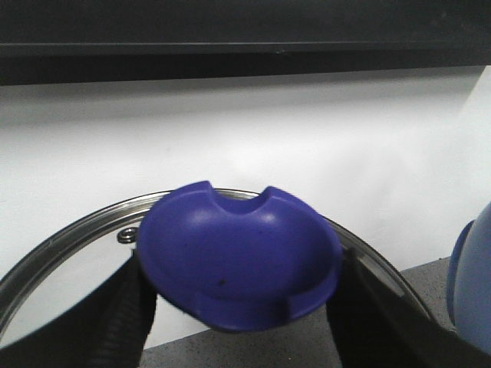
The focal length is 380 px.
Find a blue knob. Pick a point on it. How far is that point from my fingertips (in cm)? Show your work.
Where the fingertips would meet: pixel (244, 276), depth: about 11.6 cm
Blue knob: pixel (249, 264), depth: about 11.7 cm
Ahead = object depth - fingertip depth = 11.7 - 11.6 = 0.1 cm
Right of the fingertips: about 0.2 cm
Down from the fingertips: about -0.3 cm
Total distance = sqrt(ahead^2 + right^2 + down^2) = sqrt(0.1^2 + 0.2^2 + (-0.3)^2) = 0.4 cm
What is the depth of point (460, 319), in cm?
19.6
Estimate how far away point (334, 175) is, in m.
0.410
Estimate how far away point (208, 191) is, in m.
0.131
